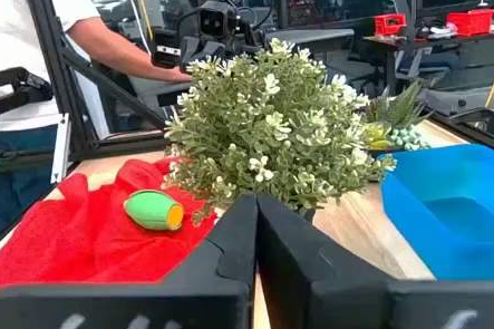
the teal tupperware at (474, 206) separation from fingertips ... 408 millimeters
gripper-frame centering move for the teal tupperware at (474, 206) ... right: 272 millimeters / down: 152 millimeters
